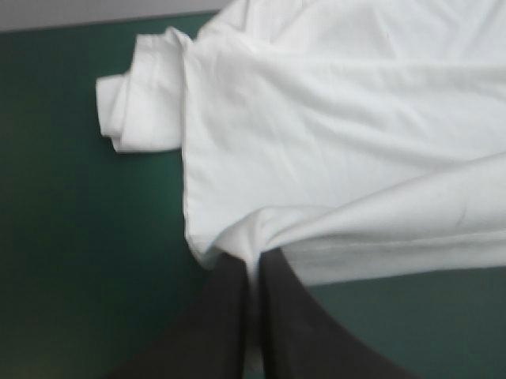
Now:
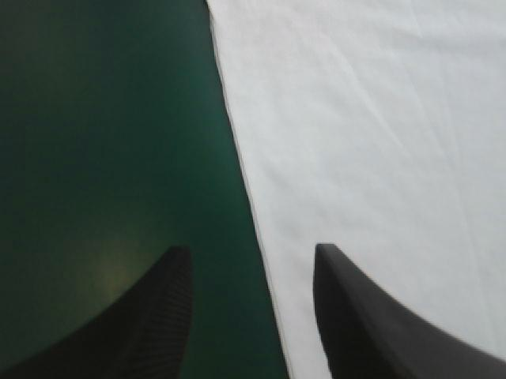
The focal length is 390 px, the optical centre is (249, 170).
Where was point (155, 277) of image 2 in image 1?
on the gripper
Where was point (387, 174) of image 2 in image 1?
out of view
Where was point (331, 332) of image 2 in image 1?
on the gripper
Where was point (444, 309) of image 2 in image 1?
out of view
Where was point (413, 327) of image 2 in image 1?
on the gripper
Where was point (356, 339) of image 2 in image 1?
on the gripper
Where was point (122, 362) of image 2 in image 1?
on the gripper
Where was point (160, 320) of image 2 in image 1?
on the gripper
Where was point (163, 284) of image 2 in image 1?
on the gripper
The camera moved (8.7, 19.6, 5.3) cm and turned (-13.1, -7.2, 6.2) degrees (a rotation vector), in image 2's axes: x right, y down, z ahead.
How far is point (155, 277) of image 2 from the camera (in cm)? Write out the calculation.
Match in image 1: it moves with the camera, so can't triangulate
Depth by eye ≈ 9.5 cm
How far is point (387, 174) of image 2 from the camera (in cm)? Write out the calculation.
Match in image 1: out of view, so can't triangulate
Depth by eye ≈ 24.7 cm
